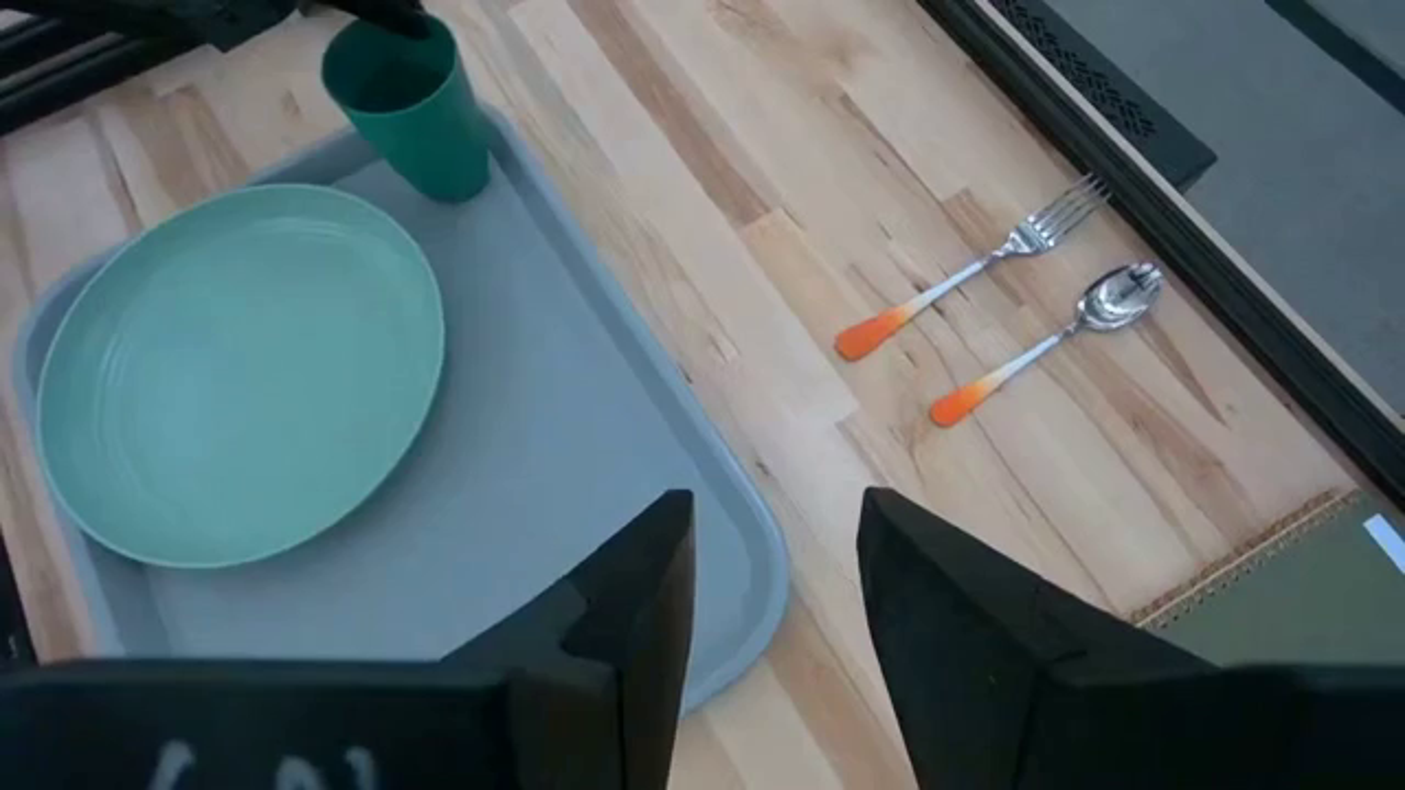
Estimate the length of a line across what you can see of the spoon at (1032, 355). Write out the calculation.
Actual size ≈ 17.2 cm
Endpoints: (936, 420), (1160, 270)
Size in pixels = √((1160 − 936)² + (420 − 270)²) = 270 px
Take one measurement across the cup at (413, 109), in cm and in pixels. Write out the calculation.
Actual size ≈ 7.1 cm
Endpoints: (362, 135), (468, 82)
Size in pixels = √((468 − 362)² + (135 − 82)²) = 119 px
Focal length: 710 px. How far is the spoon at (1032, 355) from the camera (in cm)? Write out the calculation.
Distance = focal length × actual size / size in pixels = 710 × 17.2 / 270 = 45.2 cm
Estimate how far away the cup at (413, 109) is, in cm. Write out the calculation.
Distance = focal length × actual size / size in pixels = 710 × 7.1 / 119 = 42.4 cm
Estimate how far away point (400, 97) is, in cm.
46.3
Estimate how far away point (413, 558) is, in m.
0.422
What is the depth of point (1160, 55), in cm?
155.3
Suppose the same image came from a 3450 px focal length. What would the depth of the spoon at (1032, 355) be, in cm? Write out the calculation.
Distance = focal length × actual size / size in pixels = 3450 × 17.2 / 270 = 219.8 cm
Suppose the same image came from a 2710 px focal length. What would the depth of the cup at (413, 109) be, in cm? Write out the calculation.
Distance = focal length × actual size / size in pixels = 2710 × 7.1 / 119 = 161.7 cm
